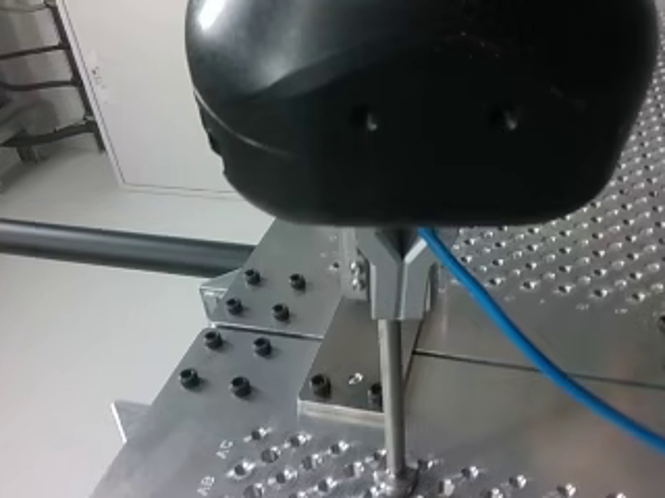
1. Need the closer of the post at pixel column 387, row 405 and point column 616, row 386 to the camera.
post at pixel column 387, row 405
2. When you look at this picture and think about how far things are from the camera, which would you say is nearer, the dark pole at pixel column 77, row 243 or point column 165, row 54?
dark pole at pixel column 77, row 243
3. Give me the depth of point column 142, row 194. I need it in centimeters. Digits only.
193
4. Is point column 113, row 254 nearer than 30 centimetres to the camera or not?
no
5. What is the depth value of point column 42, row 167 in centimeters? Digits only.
214
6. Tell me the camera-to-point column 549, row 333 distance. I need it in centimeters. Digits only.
34
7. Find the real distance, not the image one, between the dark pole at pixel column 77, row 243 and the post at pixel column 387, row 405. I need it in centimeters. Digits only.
36
